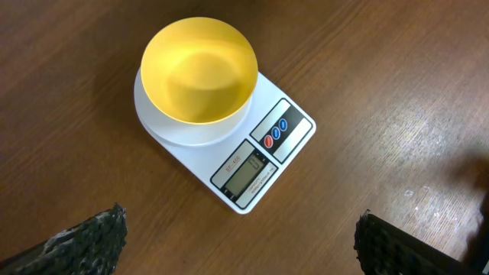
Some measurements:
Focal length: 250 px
Is the round pale-yellow plastic bowl near [199, 64] too wide for a parallel gripper with a 0.05 m stroke? Yes or no? yes
What camera-frame translation would place the round pale-yellow plastic bowl near [199, 64] exactly where the white scale near [237, 152] is (left/right, up/down, forward/back)? 0.045 m right / 0.106 m down / 0.005 m forward
The location of the display near [250, 168]: how do I move the round pale-yellow plastic bowl near [199, 64] there, using the camera's left/right, up/down and forward/back? 0.061 m right / 0.126 m down / 0.006 m forward
